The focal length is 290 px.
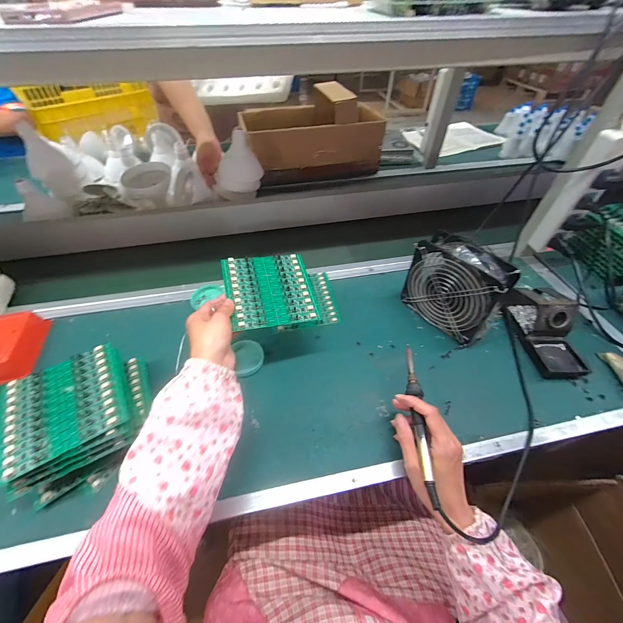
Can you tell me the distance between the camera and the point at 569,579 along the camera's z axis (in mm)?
795

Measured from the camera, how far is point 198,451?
281mm

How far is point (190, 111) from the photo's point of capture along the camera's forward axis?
0.765 meters

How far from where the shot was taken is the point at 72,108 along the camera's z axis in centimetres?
121.9

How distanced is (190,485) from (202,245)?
1.971 ft

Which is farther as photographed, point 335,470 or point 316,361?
point 316,361

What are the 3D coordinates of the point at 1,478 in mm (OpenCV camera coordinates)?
(-338, 182, 312)

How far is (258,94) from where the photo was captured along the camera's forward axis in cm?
90.2

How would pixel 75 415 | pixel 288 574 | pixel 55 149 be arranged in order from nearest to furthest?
1. pixel 75 415
2. pixel 288 574
3. pixel 55 149

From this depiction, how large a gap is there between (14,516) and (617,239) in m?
1.088

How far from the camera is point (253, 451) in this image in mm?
396

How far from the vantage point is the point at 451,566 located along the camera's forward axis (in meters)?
0.319

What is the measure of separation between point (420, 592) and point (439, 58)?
3.060 feet

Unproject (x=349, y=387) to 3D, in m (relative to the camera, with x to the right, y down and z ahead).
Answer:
(0.062, 0.122, 0.461)

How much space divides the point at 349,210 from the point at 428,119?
1.405 feet

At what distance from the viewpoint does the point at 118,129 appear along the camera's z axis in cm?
99.3

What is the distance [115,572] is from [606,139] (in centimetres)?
81.8

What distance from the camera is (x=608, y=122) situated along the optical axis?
0.470m

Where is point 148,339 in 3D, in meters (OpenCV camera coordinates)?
(-0.319, 0.054, 0.559)

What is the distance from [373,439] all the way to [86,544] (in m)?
0.324

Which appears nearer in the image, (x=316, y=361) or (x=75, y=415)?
(x=75, y=415)

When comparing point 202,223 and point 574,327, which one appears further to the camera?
point 202,223

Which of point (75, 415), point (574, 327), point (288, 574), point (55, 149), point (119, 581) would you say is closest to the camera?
point (119, 581)
